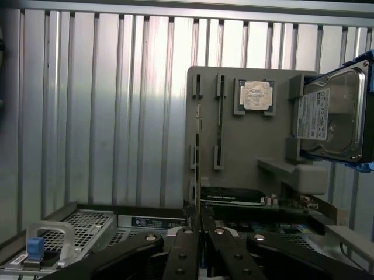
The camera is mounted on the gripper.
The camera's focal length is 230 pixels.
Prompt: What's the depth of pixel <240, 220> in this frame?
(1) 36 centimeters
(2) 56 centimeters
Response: (1) 36 centimeters

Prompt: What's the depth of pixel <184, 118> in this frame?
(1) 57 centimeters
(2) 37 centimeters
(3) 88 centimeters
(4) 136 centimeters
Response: (2) 37 centimeters

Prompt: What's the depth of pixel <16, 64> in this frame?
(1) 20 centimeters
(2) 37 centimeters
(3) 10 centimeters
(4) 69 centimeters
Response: (2) 37 centimeters

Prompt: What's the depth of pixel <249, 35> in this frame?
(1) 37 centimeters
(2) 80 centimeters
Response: (1) 37 centimeters

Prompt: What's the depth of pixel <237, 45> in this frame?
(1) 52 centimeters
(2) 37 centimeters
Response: (2) 37 centimeters

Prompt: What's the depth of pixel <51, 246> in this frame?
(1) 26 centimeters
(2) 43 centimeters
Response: (1) 26 centimeters

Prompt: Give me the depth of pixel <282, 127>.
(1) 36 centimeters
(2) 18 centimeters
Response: (1) 36 centimeters

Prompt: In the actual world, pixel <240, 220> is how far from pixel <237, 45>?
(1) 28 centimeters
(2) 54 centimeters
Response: (1) 28 centimeters

